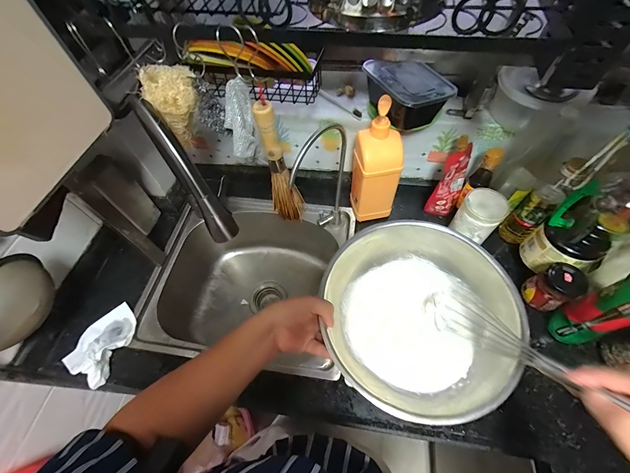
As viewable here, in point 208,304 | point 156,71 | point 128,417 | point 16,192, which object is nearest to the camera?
point 128,417

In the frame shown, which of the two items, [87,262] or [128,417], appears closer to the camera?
[128,417]

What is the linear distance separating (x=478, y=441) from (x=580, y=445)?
0.530ft

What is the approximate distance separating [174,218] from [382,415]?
2.184ft

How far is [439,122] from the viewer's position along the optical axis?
0.584 m

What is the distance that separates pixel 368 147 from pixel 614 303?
18.25 inches

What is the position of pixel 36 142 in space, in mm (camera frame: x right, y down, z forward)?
(-399, -135, 405)

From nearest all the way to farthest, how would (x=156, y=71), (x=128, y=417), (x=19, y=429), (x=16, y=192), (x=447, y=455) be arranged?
(x=128, y=417) → (x=156, y=71) → (x=16, y=192) → (x=19, y=429) → (x=447, y=455)

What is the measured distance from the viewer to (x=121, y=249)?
70.1 centimetres

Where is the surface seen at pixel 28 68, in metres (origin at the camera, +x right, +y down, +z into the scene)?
(-0.261, -0.152, 0.257)

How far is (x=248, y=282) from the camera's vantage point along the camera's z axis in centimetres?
86.2

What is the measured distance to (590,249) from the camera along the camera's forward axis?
1.680 ft

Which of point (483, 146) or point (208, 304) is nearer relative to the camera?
point (483, 146)

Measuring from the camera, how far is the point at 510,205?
60.7 centimetres

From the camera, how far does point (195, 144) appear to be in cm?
72.1

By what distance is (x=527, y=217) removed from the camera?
0.587 meters

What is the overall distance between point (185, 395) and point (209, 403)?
0.028 meters

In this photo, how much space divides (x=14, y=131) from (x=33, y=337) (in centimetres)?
40.7

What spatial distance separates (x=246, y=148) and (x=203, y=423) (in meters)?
0.355

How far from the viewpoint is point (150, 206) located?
70.9 centimetres

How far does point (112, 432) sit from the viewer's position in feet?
0.956

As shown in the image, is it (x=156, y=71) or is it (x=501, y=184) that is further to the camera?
(x=501, y=184)

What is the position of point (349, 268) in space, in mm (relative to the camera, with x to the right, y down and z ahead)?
(56, 51, 452)
